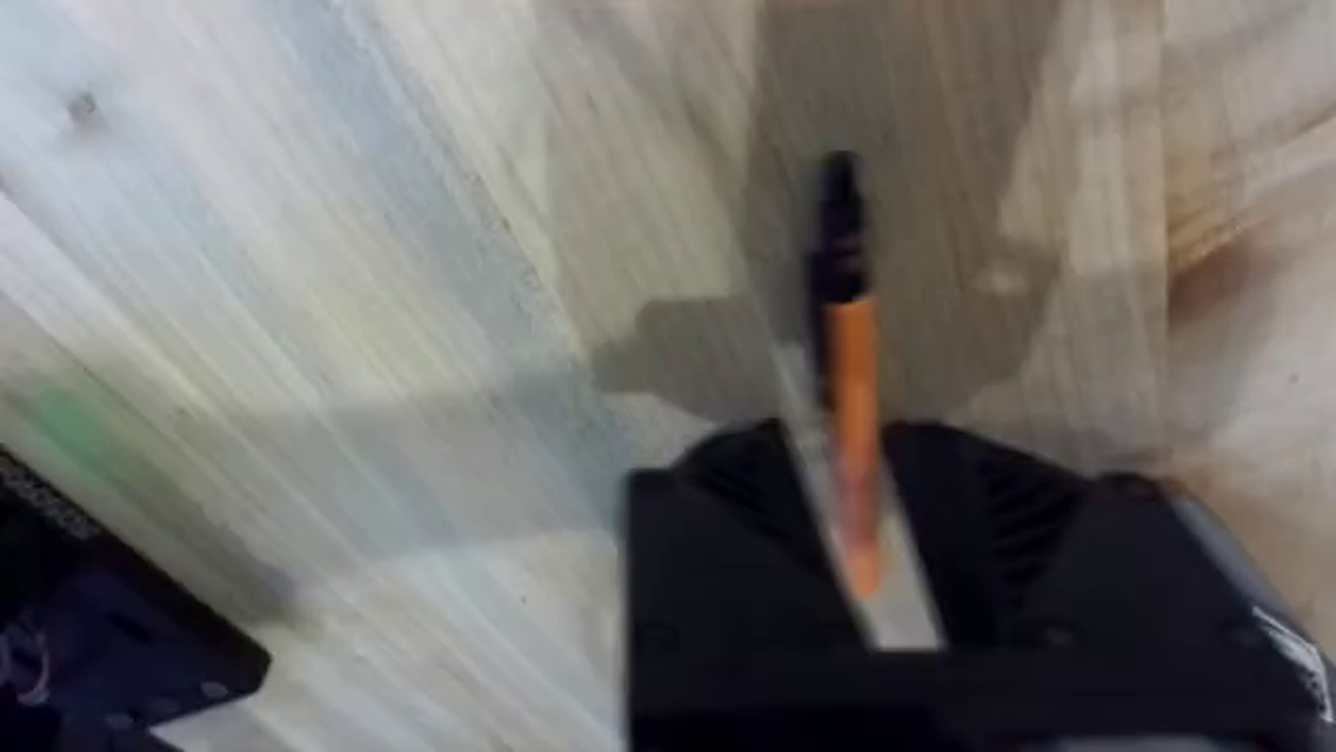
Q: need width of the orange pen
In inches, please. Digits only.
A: 0.5
